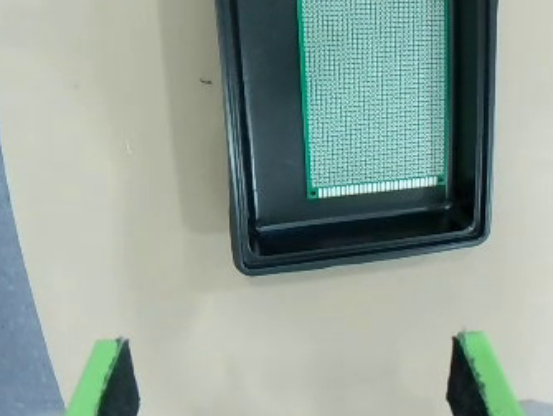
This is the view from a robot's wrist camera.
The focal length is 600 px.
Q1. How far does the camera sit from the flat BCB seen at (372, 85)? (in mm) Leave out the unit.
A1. 301

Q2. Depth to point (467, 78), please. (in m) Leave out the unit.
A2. 0.289

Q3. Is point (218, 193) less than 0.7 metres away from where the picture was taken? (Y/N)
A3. Y

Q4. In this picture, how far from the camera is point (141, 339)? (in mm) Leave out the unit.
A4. 346

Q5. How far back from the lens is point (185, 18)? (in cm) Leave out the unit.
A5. 28.0

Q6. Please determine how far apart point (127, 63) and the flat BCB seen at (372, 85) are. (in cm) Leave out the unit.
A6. 12.5

